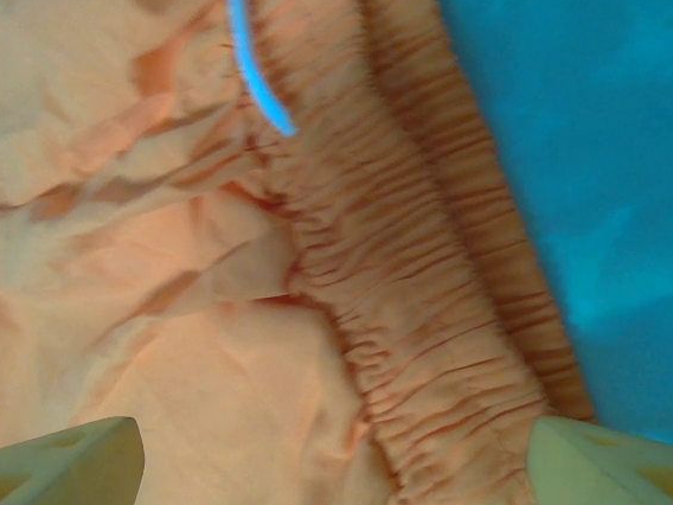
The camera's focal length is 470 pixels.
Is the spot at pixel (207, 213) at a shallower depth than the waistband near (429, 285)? No
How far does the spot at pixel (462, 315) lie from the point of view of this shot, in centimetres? 11.1 cm
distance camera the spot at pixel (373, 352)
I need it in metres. 0.123 m
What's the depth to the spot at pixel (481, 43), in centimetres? 11.1 cm
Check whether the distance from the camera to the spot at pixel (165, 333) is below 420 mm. Yes
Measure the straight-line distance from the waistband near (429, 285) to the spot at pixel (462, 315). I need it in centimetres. 1.1 cm
